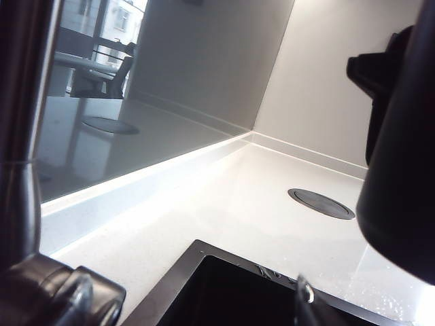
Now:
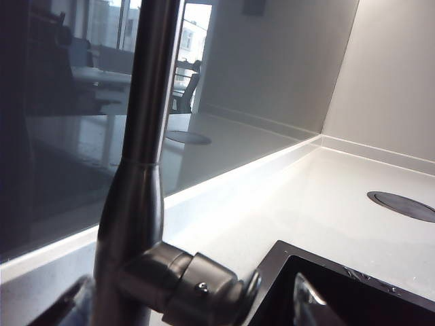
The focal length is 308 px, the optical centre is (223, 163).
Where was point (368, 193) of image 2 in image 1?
[289, 191]
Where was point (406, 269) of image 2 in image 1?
[315, 266]
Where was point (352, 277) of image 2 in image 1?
[264, 276]
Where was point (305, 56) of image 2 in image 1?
[238, 53]
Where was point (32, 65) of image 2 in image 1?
out of view
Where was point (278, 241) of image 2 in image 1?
[196, 240]
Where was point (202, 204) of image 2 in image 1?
[116, 201]
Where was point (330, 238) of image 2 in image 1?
[248, 235]
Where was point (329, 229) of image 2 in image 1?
[249, 226]
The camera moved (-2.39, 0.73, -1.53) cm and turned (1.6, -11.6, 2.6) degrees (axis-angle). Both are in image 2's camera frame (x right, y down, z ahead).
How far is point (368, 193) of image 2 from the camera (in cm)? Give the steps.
Same point in image 1: (289, 191)
Lens distortion: small
With the camera's turn undone = (289, 191) rotated by (-1.6, 11.6, -2.6) degrees = (360, 197)
Shift in x = 360 - 368 = -8 px, too small to triangulate
Depth by eye ≈ 78.3 cm
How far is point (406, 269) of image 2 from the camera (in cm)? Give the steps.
Same point in image 1: (315, 266)
Lens distortion: small
With the camera's turn undone = (315, 266) rotated by (-1.6, 11.6, -2.6) degrees = (395, 279)
Shift in x = 395 - 406 = -11 px
Pixels from centre = 395 - 223 = 172 px
Depth = (focal length × move right - pixels from centre × move ahead) / shift = (308 × (-2.39) - 172 × (-1.53)) / (-11) = (-736.12 - (-263.16)) / (-11) = -472.96 / (-11) = 43.0 cm
